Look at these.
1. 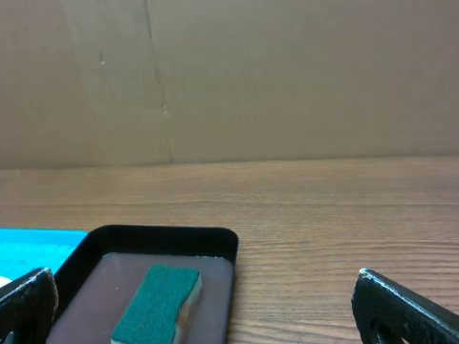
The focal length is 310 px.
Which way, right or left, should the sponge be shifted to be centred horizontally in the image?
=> Right
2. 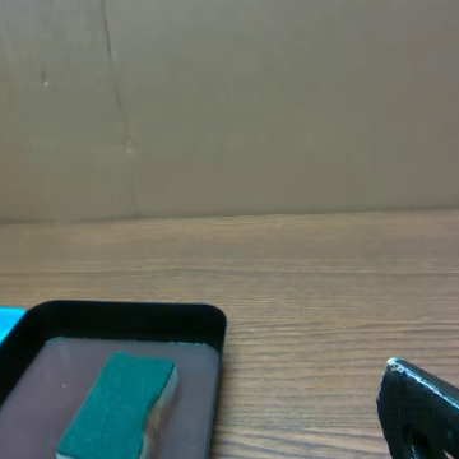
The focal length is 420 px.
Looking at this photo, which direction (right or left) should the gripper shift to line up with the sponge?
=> Left
